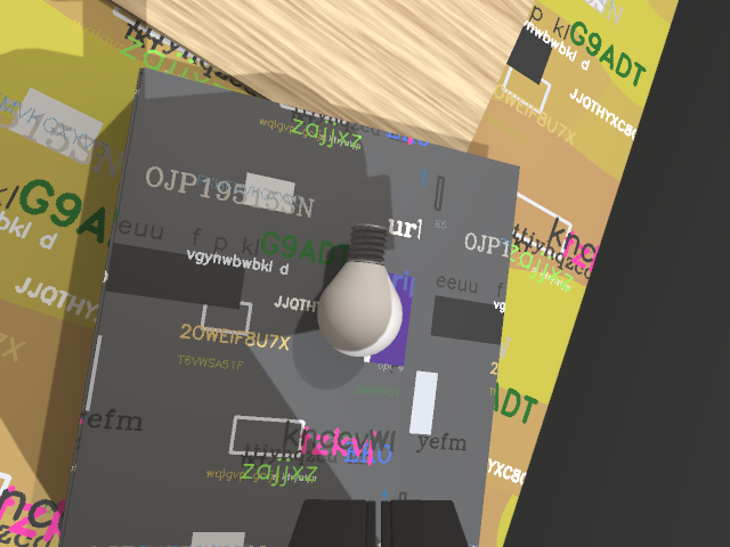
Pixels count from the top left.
depth check: the point at <637, 242> vs the bulb @ <362, 298>, which is farther
Return JSON.
=> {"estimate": "point at <637, 242>"}
Now determine: the point at <548, 378> or the point at <8, 143>, which is farther from the camera? Return JSON.
=> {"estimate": "point at <548, 378>"}
Work out how far the bulb @ <362, 298> is from the book @ <244, 343>. (in meters) No need to be exact. Return JSON.
=> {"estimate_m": 0.04}
Camera-wise, the point at <656, 252> or the point at <38, 132>, which is closer? Return JSON.
=> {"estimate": "point at <38, 132>"}
How far off is the book @ <244, 343> from whoever took this picture, in meters? No need to be exact. Return JSON.
=> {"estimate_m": 0.20}
